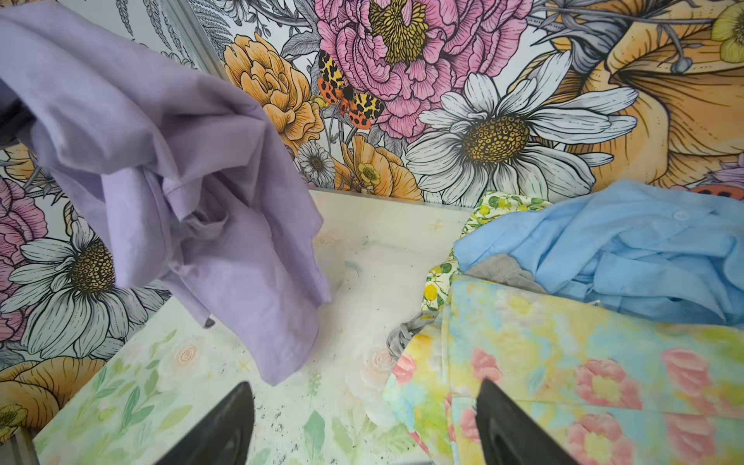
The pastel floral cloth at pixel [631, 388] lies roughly 11 in from the fingertips.
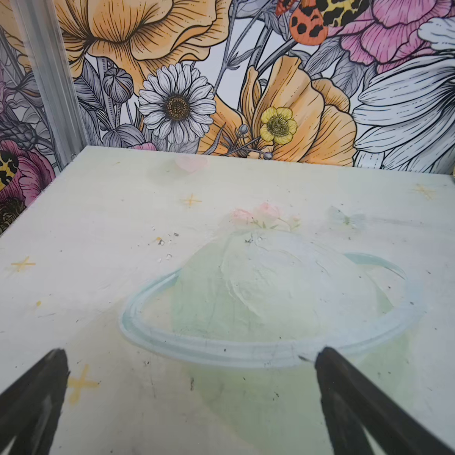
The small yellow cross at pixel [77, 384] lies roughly 5 in from the fingertips.
